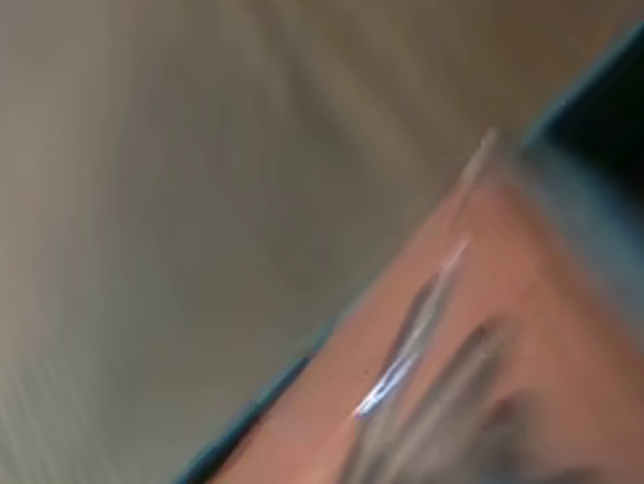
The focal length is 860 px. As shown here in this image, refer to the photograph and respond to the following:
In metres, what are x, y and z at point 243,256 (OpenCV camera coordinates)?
(-0.024, 0.004, 0.254)

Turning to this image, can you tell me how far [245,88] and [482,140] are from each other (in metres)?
0.081

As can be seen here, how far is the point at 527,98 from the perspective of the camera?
0.207m

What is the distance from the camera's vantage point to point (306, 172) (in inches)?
9.57

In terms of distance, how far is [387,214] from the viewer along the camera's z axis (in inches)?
8.85

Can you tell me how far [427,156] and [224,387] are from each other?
0.292 feet

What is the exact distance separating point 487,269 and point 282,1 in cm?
16.9

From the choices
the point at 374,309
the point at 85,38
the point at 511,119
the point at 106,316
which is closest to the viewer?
the point at 374,309

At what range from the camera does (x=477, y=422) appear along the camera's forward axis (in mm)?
103

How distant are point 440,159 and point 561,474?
0.131 m

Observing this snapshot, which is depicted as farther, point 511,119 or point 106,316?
point 106,316

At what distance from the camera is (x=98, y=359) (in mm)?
292

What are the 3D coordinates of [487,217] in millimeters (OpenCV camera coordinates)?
(19, -3, 111)

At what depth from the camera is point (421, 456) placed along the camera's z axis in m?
0.107

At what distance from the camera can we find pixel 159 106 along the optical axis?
286mm

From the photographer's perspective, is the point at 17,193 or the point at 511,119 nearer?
the point at 511,119

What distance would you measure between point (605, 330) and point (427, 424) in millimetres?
23

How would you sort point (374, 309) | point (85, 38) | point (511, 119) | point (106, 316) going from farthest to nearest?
point (85, 38) → point (106, 316) → point (511, 119) → point (374, 309)

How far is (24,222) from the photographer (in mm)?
332

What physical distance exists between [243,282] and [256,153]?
3.8 cm

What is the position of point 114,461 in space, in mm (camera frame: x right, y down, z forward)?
(-70, 75, 280)

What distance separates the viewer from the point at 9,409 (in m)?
0.325
